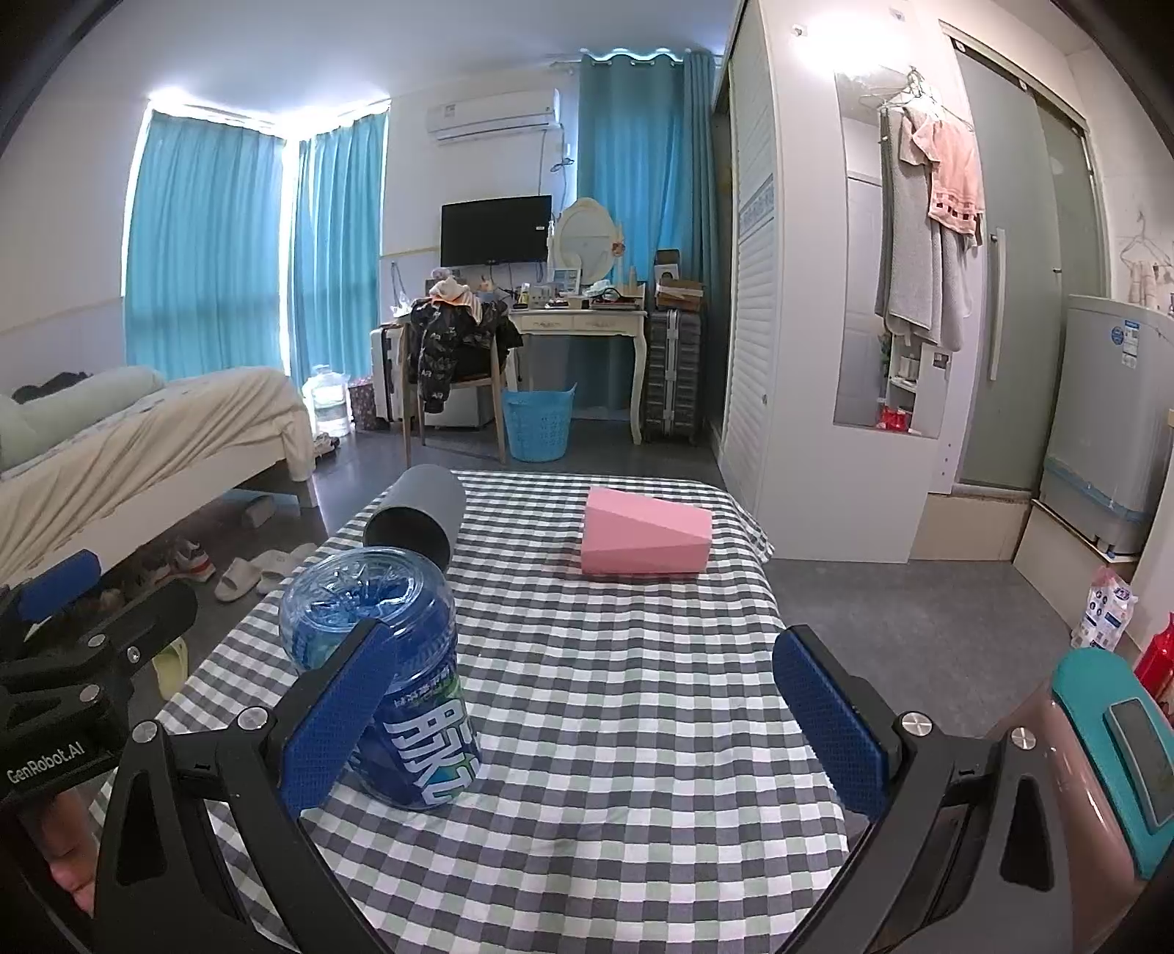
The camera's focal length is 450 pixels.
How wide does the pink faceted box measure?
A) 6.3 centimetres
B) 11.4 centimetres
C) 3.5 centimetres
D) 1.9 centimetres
A

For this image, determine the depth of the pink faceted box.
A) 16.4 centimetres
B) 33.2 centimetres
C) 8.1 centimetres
B

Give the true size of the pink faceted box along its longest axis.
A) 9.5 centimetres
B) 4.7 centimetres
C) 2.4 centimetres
A

